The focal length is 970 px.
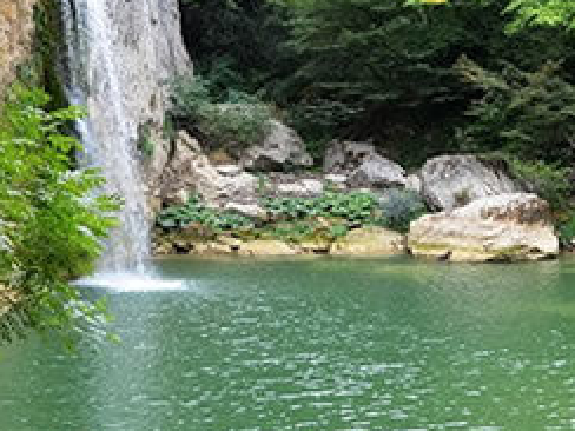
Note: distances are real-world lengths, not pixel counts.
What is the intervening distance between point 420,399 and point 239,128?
14.6 meters

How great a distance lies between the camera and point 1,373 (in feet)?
30.4

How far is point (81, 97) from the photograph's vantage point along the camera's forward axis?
16.9 meters

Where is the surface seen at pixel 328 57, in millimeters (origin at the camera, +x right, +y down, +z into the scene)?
(1024, -3959, 24151)

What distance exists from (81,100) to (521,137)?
9957 mm

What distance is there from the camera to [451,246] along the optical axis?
18.9 meters

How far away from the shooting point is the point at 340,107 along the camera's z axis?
78.8 ft

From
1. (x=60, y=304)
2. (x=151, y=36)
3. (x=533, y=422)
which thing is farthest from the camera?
(x=151, y=36)

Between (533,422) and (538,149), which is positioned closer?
(533,422)

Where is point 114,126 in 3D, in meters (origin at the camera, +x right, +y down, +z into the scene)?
(-3.20, -1.66, 17.85)

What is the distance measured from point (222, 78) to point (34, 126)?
22381 millimetres

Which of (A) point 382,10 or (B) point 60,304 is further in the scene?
(A) point 382,10

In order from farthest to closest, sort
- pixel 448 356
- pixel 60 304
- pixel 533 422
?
pixel 448 356 → pixel 533 422 → pixel 60 304

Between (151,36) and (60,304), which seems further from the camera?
(151,36)

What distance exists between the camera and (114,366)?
31.8 ft

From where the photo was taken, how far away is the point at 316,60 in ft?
79.2

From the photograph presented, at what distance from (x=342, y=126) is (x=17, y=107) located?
72.6 feet

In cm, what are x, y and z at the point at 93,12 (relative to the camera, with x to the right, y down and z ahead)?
(-354, -370, 1746)

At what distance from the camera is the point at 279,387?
29.4 ft

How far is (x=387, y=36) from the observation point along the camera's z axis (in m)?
23.3

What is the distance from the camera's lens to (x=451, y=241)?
1902 centimetres

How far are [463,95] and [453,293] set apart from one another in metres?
10.2

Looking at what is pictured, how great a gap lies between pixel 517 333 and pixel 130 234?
8642mm
